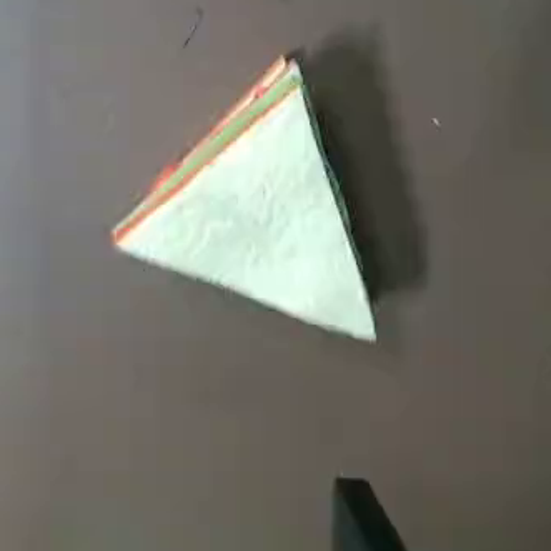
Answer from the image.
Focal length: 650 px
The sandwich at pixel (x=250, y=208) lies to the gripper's right.
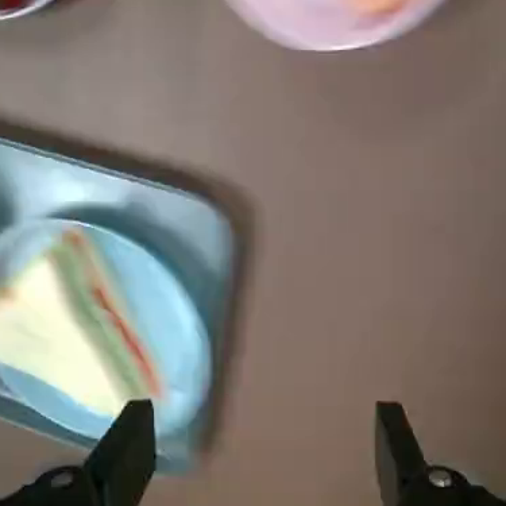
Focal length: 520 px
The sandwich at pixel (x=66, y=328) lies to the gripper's left.
